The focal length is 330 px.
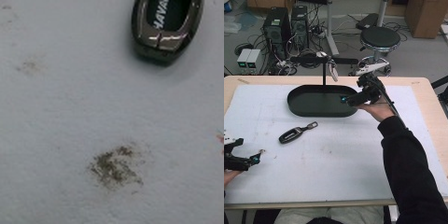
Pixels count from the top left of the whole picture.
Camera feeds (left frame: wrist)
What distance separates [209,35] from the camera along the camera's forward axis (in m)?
0.214

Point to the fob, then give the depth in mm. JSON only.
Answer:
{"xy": [169, 8], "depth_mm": 205}

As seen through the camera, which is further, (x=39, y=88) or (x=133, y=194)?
(x=39, y=88)

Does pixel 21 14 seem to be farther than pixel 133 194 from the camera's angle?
Yes

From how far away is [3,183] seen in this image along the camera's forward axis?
135mm

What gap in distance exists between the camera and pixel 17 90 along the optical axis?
16.6cm

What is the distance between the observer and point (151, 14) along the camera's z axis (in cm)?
19.7

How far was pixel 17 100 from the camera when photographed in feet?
0.532

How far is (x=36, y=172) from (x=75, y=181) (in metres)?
0.017

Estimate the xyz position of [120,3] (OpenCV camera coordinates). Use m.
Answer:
(0.005, -0.074, 0.223)

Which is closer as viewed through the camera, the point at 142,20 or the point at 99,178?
the point at 99,178

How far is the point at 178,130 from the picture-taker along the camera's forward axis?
164 millimetres

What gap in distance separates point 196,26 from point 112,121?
8.1 cm

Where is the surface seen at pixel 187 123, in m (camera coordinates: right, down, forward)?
(0.038, 0.006, 0.168)

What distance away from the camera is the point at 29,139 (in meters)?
0.149

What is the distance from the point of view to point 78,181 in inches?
5.53

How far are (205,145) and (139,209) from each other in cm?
4.8
